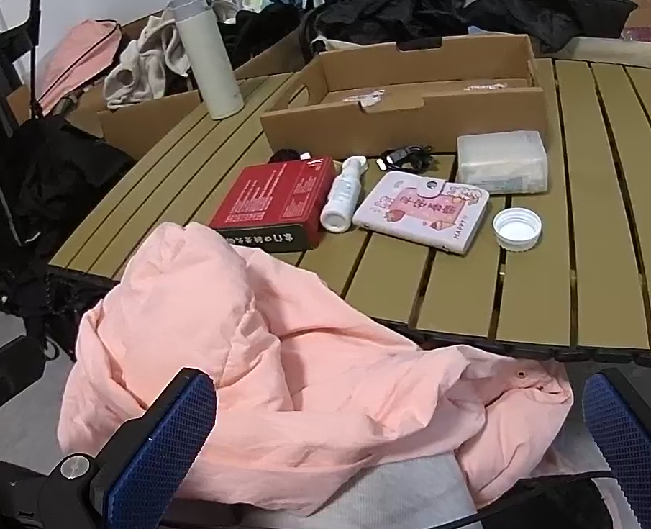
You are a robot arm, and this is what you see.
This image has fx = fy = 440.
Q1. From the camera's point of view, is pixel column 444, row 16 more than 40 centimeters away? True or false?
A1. True

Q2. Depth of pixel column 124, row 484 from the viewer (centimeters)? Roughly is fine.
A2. 7 centimeters

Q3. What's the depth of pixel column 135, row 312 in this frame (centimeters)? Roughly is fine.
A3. 31 centimeters

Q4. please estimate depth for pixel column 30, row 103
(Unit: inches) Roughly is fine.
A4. 41 inches

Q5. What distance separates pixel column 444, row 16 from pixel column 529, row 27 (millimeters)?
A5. 208 millimeters

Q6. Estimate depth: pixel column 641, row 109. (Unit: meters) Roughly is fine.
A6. 0.43 meters

